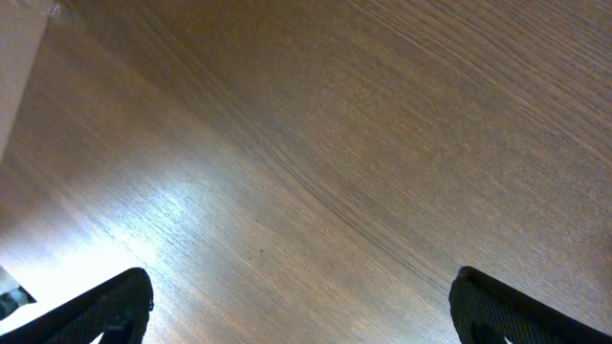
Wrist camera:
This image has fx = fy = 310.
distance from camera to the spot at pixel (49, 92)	15.1 in
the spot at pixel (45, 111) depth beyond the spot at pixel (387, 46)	4.9 in
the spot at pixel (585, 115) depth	9.2 in
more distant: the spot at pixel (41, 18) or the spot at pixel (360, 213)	the spot at pixel (41, 18)
